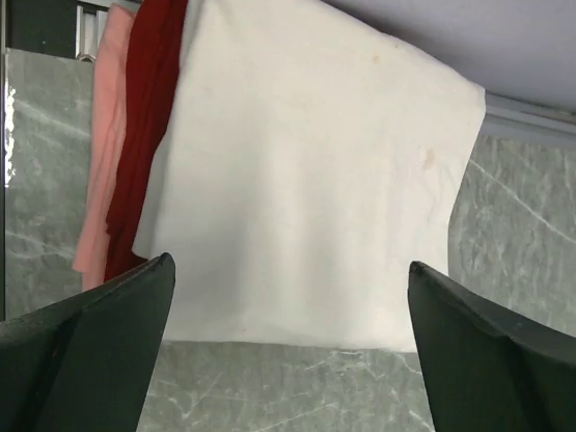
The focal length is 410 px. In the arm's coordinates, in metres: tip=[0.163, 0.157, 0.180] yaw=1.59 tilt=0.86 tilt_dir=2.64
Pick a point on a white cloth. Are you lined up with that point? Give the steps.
White cloth: pixel (319, 142)
Going straight down, the gripper lands at: (209, 225)
Error right in the picture ≈ 0.072 m
Error up in the picture ≈ 0.050 m
Picture right, in the arm's axes = (cos(yaw), sin(yaw)) = (cos(1.59), sin(1.59)) = (-0.019, 1.000)
Picture up, in the arm's axes = (-sin(yaw), cos(yaw)) = (-1.000, -0.019)
Move = error right * picture right + error up * picture up = 0.072 * (-0.019, 1.000) + 0.050 * (-1.000, -0.019) = (-0.051, 0.071) m
Target = tip + move = (0.163, 0.157) + (-0.051, 0.071) = (0.112, 0.228) m
Length of the move = sqrt((-0.051)^2 + 0.071^2) = 0.087 m
Lined up (within 0.02 m)? 0.087 >= 0.02, so no
